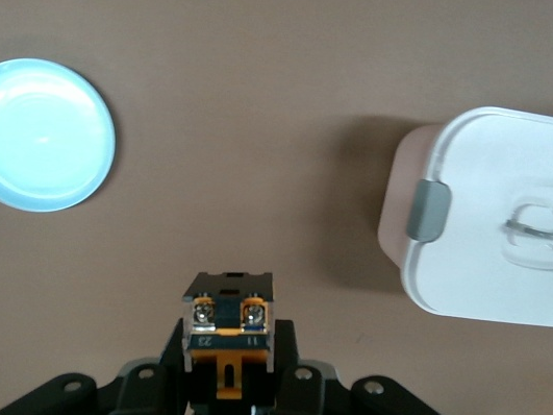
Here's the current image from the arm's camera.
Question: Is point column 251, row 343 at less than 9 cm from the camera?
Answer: no

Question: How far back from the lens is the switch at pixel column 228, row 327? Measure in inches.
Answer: Roughly 5 in.

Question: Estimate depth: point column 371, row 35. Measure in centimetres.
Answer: Maybe 53 cm.

